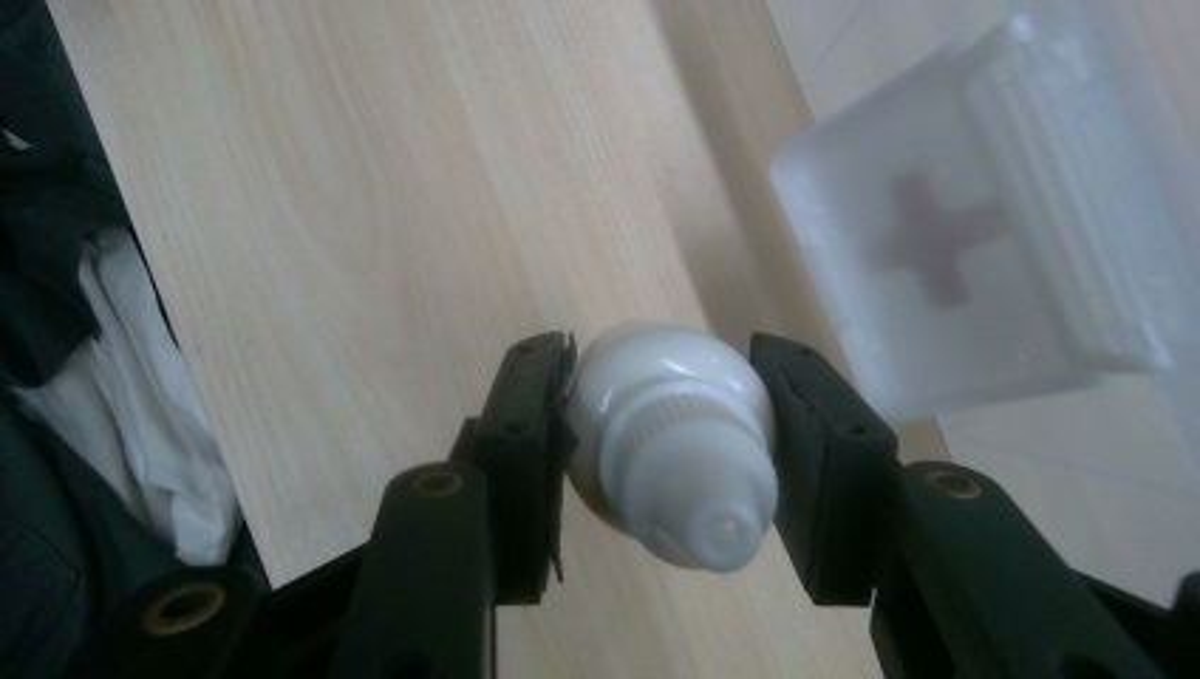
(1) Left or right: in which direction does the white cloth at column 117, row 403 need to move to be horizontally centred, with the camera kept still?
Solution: right
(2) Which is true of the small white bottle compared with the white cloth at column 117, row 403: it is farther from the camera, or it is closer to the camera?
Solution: closer
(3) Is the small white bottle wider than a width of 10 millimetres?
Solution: yes
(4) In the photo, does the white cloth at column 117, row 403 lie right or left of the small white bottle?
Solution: left
